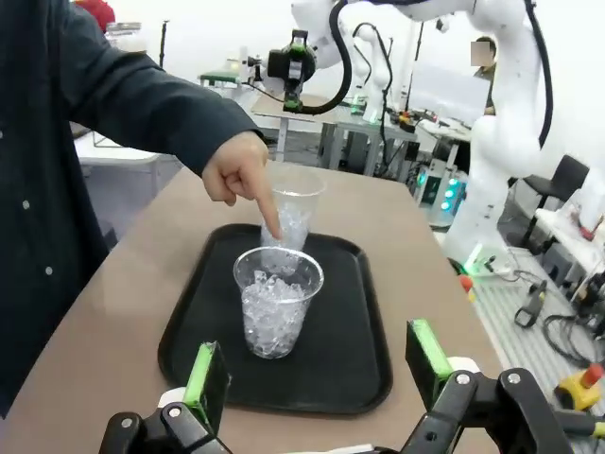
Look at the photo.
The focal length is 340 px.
In this image, is the point at <204, 15> over 600 cm away from the camera? (Y/N)
=> N
Figure out whether the point at <558, 154> or the point at <318, 258> is nearer the camera.
=> the point at <318, 258>
At what distance from the camera does the point at <154, 155> appear? Roughly is fine.
=> Approximately 87 cm.
Range to the point at <569, 305>? Roughly is fine.
=> It's about 73 cm away.
Can you tell how far the point at <337, 139> is from the camera? Roughly is fine.
=> Its depth is about 235 cm.
dist the point at <569, 305> to the point at <558, 154>? Roughly is fine.
=> Best guess: 250 cm.
